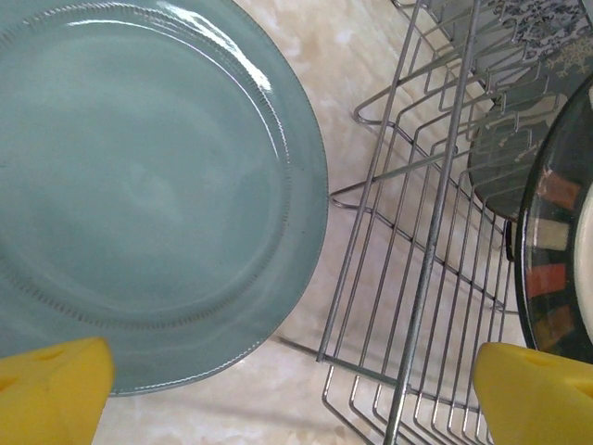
Which is farther from the spot the photo was taken from, point (480,431) or point (348,408)?
=> Point (480,431) is the farther one.
Which is nearer to us in this shot, point (540,382) or point (558,17)?
=> Point (540,382).
Which is the more distant of point (100,101) and point (485,373)?
=> I think point (100,101).
For this image, determine the depth of point (199,186). Round it.
=> It's 8 in away.
Calculate the distance from point (348,408) to point (199,186). Round it.
=> It's about 8 in.
Please compute the straight-line distance between point (558,17) and point (485,373). Round it.
=> Close to 19 in.
How much distance lies between point (100,101) and point (480,431), point to point? Round it.
=> Roughly 18 in.
